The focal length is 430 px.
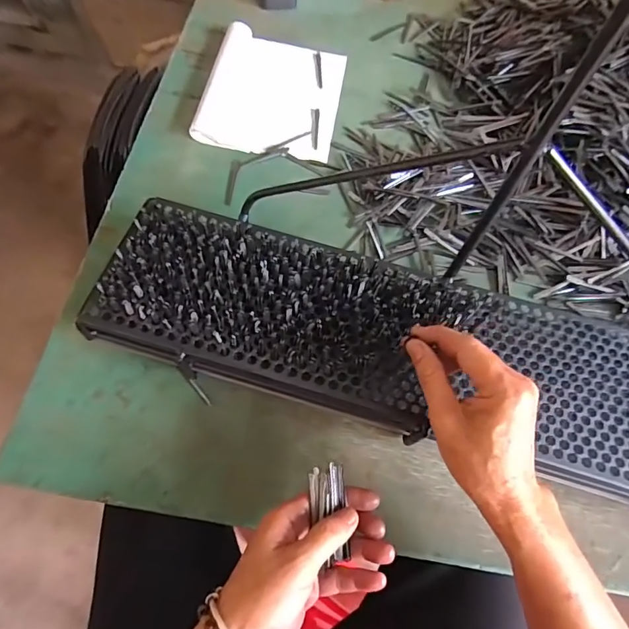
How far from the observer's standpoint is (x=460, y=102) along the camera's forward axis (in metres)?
0.591

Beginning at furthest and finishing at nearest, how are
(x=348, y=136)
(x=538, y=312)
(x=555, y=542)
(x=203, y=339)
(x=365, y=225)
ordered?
1. (x=348, y=136)
2. (x=365, y=225)
3. (x=538, y=312)
4. (x=203, y=339)
5. (x=555, y=542)

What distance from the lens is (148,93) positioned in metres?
0.564

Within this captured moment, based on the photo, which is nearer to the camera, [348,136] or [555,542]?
[555,542]

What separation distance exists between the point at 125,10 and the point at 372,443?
1249mm

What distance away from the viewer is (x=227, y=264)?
1.253 ft

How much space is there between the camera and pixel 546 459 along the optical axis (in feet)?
1.155

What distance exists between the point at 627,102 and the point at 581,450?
16.40 inches

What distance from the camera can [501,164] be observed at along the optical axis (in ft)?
1.785

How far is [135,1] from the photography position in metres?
1.076

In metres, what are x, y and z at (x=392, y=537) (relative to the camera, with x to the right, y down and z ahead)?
(0.068, 0.194, 0.378)

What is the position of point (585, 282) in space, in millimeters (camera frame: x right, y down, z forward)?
(298, -35, 478)

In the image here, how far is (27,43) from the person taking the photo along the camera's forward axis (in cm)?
127.2

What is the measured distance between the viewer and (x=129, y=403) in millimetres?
408

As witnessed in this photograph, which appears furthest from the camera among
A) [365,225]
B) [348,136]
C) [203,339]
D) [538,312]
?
[348,136]

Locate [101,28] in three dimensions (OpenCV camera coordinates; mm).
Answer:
(-567, -762, 1155)

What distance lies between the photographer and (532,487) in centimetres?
27.8

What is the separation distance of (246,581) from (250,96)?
1.746ft

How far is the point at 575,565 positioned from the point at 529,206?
0.389m

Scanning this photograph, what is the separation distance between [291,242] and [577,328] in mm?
274

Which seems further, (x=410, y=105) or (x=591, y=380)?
(x=410, y=105)

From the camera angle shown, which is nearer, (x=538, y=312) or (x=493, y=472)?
(x=493, y=472)

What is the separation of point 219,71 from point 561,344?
511 millimetres
